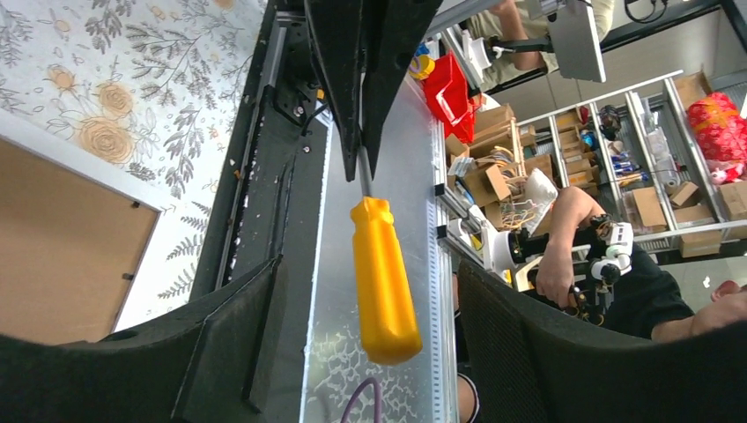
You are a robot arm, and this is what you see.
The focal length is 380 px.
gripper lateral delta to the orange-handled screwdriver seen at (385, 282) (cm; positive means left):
-0.5
